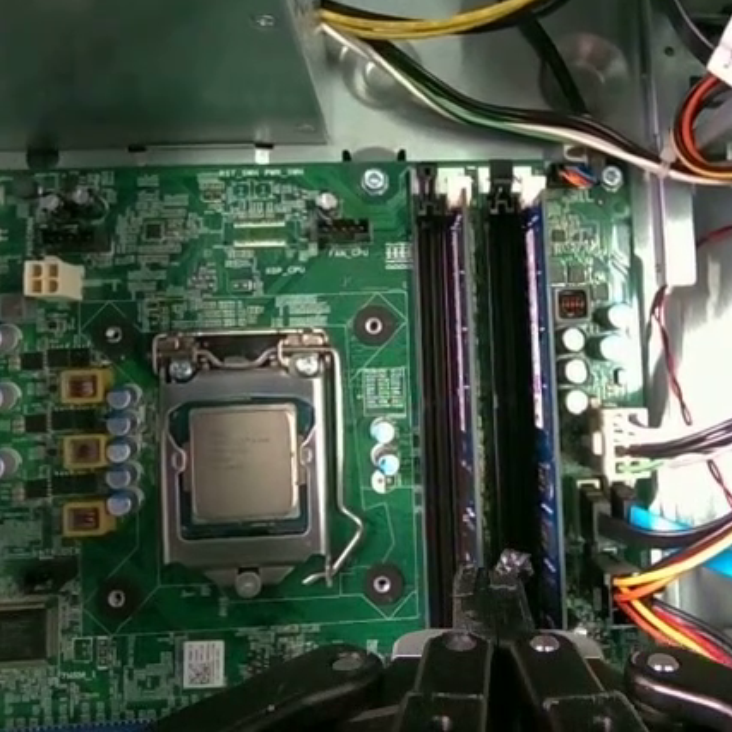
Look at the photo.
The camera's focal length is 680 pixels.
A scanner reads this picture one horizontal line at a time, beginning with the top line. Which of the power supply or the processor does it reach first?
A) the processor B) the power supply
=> B) the power supply
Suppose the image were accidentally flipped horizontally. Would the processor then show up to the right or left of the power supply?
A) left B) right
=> A) left
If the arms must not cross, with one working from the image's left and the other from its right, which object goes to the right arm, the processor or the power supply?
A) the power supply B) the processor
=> B) the processor
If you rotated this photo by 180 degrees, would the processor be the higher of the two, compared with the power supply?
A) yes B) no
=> A) yes
